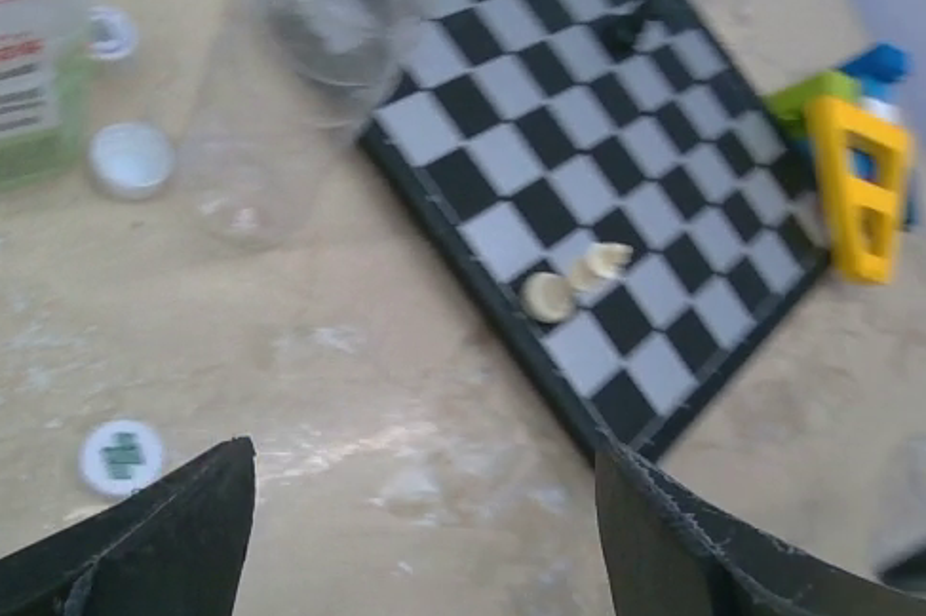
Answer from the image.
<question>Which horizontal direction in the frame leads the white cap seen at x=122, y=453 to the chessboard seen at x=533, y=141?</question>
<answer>Right.</answer>
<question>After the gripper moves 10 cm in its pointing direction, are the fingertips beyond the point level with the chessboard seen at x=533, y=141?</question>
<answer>No.</answer>
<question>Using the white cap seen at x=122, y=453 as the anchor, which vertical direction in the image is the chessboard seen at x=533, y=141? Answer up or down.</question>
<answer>Up.</answer>
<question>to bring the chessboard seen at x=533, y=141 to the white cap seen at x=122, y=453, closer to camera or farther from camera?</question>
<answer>Closer.</answer>
